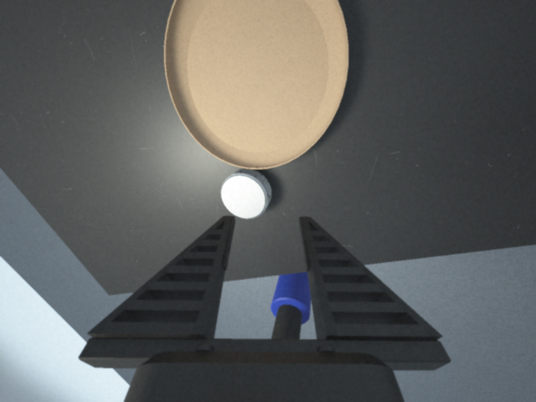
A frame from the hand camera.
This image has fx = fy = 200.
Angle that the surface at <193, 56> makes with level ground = 0°
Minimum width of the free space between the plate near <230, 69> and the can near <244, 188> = 8 mm
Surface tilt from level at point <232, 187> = 0°
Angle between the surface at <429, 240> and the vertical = 90°
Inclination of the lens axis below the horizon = 61°
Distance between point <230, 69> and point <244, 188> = 175 mm
